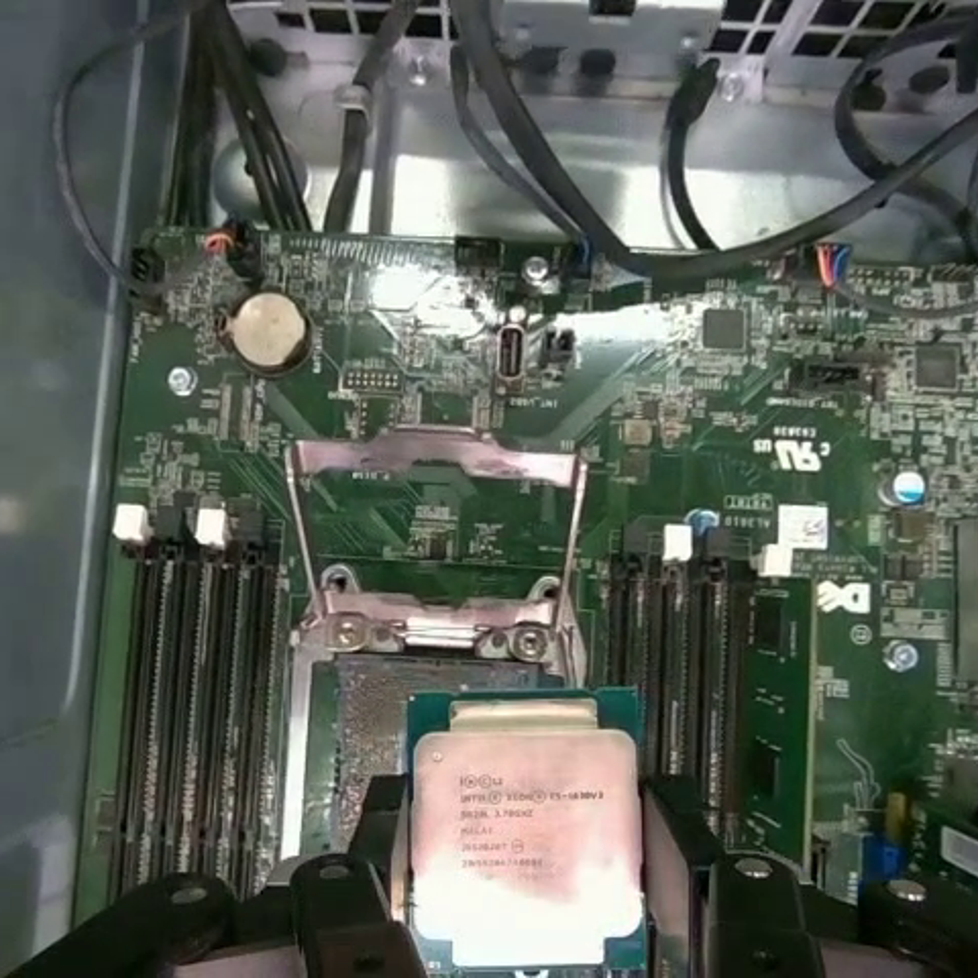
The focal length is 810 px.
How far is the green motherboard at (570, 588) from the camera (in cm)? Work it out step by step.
Actual span ≈ 22.6 cm
Opposite edges: (109, 572), (956, 602)
Span in pixels = √((956 - 109)² + (602 - 572)²) = 848 px
Distance = focal length · actual span / span in pixels = 810 · 22.6 / 848 = 21.6 cm
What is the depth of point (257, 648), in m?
0.212
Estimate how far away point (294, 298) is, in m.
0.221
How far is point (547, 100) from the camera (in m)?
0.243
